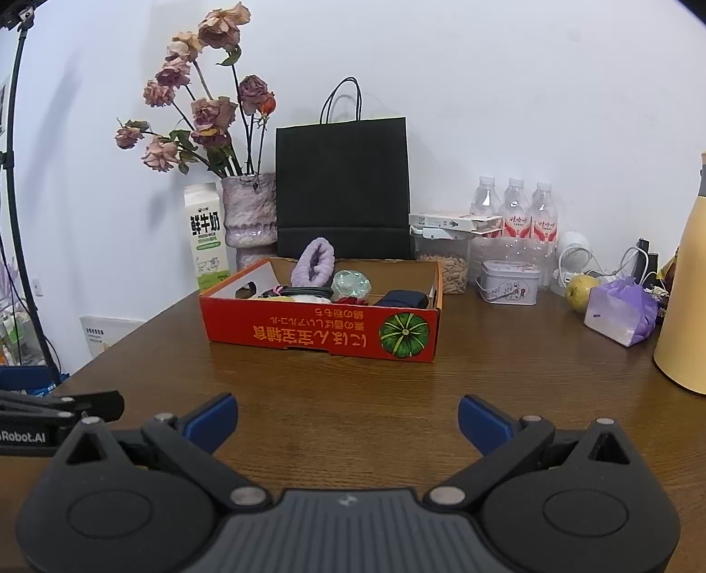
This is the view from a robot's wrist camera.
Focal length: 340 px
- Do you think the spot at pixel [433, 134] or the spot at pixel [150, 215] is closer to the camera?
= spot at pixel [433, 134]
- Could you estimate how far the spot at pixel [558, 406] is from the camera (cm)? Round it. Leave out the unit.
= 29
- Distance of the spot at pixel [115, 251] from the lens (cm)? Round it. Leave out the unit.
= 88
